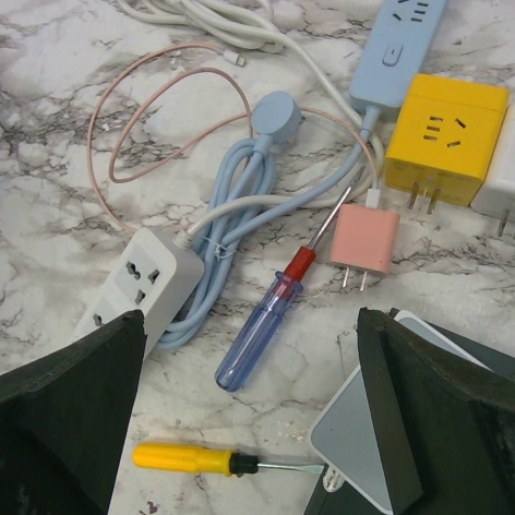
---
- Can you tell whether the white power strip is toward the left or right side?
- Left.
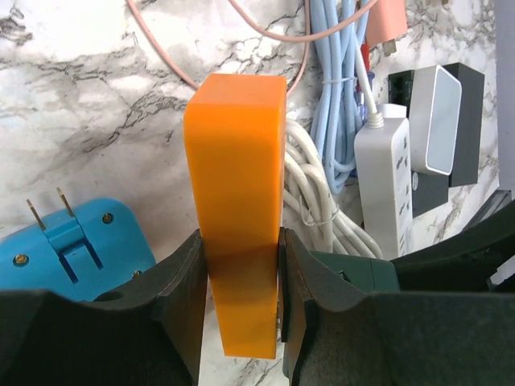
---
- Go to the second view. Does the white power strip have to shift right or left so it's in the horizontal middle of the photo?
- Left.
